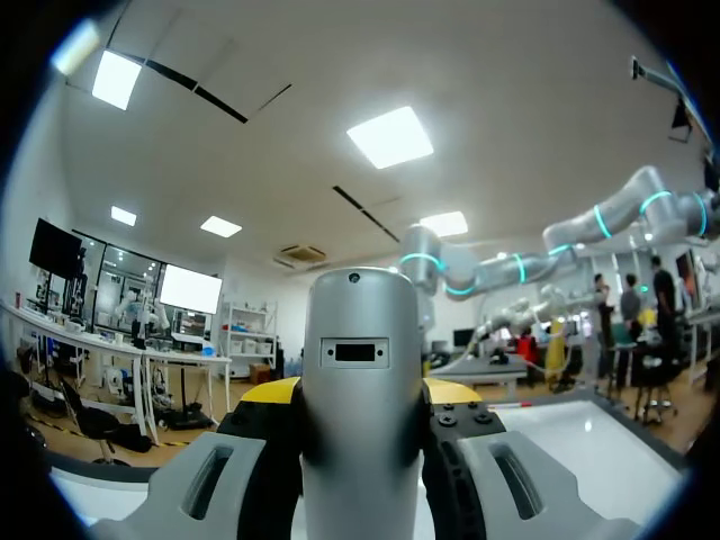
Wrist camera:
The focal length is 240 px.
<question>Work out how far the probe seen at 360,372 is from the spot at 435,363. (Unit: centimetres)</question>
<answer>445.8 centimetres</answer>
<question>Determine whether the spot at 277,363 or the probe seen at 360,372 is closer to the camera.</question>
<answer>the probe seen at 360,372</answer>
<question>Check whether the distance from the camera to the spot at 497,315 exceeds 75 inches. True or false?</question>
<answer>false</answer>
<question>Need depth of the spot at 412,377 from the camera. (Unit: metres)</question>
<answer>0.082 metres</answer>
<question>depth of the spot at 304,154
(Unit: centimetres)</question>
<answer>207.1 centimetres</answer>
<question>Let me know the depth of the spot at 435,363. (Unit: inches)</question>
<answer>159.8 inches</answer>
